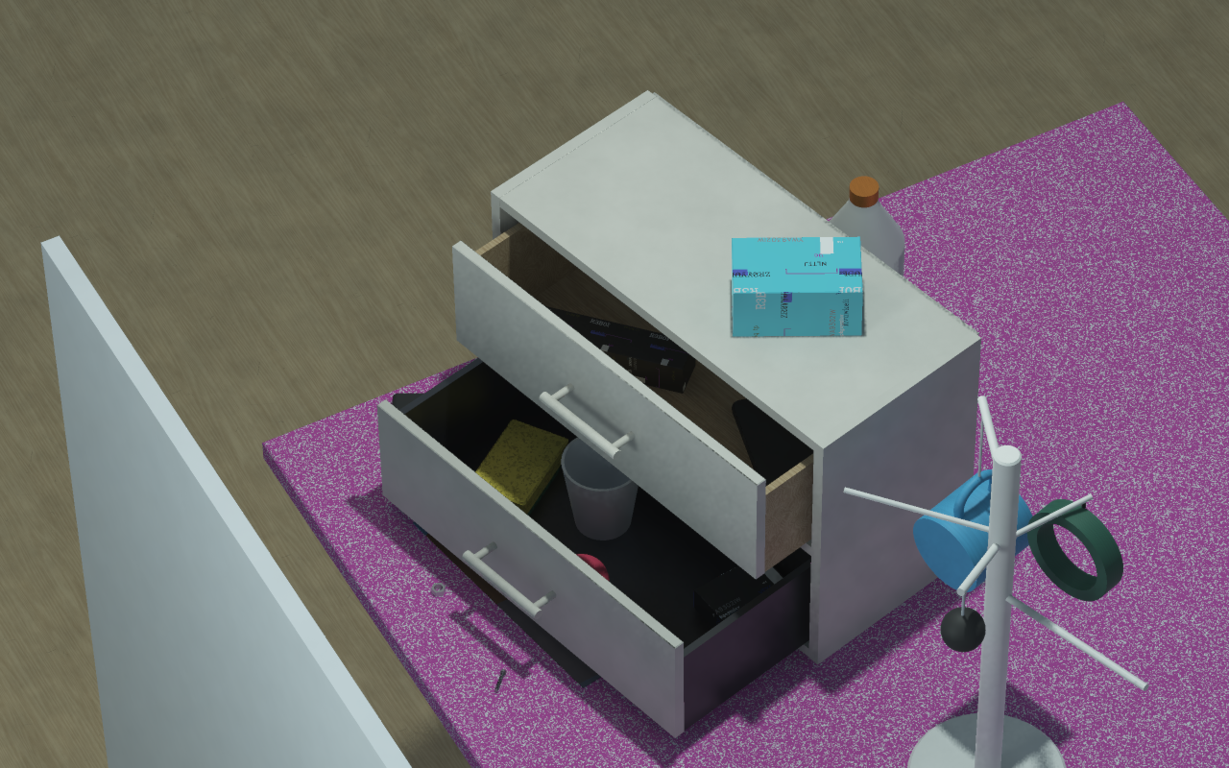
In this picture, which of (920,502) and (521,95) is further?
(521,95)

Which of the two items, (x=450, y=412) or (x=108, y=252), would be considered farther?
(x=108, y=252)

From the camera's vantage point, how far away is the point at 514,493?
17.950ft

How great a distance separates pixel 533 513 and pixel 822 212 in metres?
1.687

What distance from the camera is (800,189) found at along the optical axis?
7.127 meters

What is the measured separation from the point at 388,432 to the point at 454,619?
204 millimetres

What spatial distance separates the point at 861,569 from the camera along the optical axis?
5320mm

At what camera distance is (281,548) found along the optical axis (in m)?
6.696

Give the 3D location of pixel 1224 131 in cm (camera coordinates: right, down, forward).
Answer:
(83.1, -34.5, 719.5)

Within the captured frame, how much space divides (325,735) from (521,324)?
578 millimetres

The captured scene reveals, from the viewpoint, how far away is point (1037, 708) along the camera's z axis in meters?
5.323

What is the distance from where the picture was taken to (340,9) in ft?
24.219

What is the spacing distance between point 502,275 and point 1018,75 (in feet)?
6.868

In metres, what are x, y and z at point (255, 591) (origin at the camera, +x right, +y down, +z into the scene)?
(-0.337, 0.196, 4.969)

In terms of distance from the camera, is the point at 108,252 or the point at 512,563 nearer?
the point at 512,563

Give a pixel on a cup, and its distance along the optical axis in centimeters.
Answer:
[597, 492], 539.2 centimeters

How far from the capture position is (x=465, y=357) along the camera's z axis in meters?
6.920

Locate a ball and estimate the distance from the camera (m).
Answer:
(963, 630), 4.952 m

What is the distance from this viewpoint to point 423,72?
7292mm
